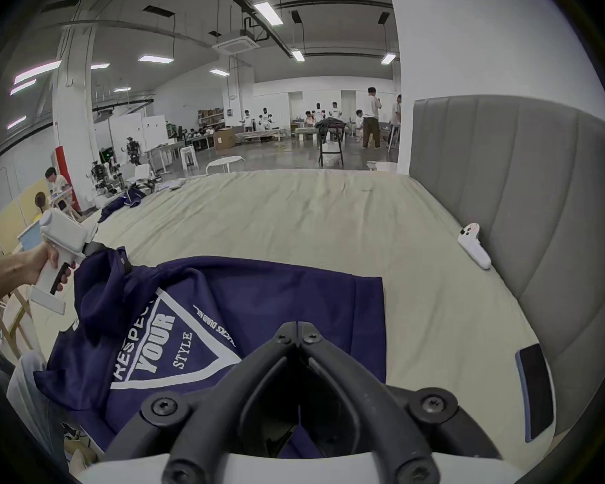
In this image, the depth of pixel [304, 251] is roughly 39.2 cm.
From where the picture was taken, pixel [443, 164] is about 51.6 cm away.
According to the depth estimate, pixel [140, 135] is 348.8 cm from the camera.
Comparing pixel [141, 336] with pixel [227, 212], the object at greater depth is pixel [227, 212].
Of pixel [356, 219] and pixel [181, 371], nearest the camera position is pixel [181, 371].
